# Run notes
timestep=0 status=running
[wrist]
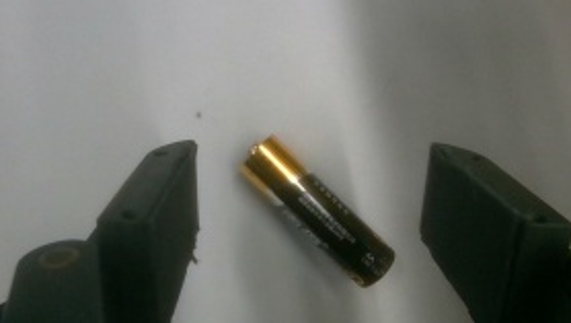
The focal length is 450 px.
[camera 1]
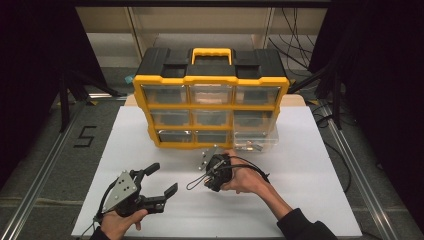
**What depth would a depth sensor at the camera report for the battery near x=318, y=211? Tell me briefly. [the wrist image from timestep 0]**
Estimated at 0.123m.

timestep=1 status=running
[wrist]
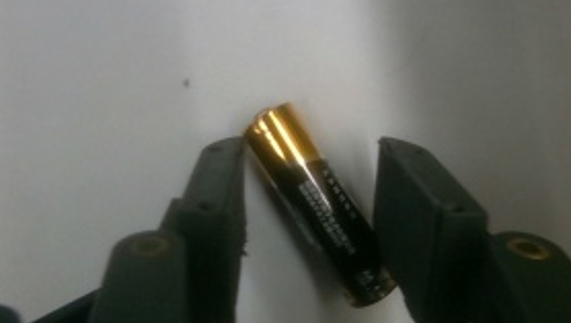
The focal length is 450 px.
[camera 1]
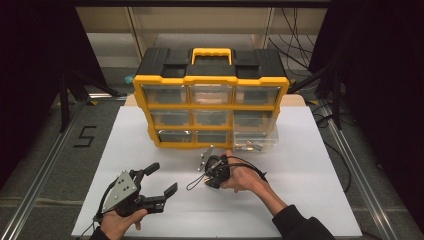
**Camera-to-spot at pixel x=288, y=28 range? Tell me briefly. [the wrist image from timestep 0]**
Close to 0.142m.

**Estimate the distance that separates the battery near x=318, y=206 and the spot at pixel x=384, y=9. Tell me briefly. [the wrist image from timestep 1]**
0.056m or so.

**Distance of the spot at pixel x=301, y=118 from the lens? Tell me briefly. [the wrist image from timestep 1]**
0.114m, roughly.

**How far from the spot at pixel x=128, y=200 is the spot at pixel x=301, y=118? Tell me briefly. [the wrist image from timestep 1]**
Best guess: 0.047m.

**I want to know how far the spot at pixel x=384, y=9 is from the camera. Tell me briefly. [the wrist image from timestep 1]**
About 0.117m.

